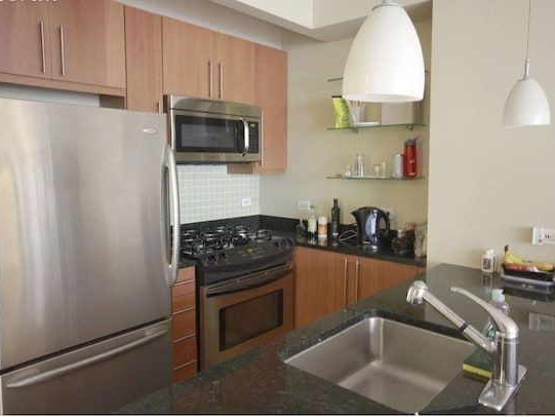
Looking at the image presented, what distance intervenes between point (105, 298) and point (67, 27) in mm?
1336

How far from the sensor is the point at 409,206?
3.06 metres

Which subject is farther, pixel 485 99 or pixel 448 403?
pixel 485 99

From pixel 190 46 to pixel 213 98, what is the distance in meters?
0.35

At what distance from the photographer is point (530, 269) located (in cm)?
213

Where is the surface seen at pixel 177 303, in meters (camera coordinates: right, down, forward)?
(-0.56, 0.53, 2.54)

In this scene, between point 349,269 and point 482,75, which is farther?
point 349,269

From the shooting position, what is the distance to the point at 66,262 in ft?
6.27

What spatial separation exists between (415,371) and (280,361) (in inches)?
23.7

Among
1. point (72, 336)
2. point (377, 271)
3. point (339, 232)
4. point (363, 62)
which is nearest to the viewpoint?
point (363, 62)

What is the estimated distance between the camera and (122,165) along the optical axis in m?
2.07

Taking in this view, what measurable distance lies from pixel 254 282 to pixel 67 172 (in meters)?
1.38

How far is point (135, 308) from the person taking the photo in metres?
2.18

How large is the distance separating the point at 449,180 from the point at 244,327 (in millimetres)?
1536

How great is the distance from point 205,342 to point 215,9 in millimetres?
2326

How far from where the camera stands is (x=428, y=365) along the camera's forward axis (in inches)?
62.4

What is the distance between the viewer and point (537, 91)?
1.59 meters

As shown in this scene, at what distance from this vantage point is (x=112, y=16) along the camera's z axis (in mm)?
2429

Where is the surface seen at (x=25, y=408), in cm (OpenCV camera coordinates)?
(-103, 81, 187)

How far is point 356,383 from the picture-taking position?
160cm

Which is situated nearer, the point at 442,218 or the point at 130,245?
the point at 130,245

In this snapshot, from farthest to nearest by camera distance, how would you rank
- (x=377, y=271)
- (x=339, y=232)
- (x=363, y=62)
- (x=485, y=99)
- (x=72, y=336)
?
(x=339, y=232) → (x=377, y=271) → (x=485, y=99) → (x=72, y=336) → (x=363, y=62)

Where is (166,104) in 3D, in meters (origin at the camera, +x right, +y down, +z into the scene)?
(-0.66, -0.62, 2.72)
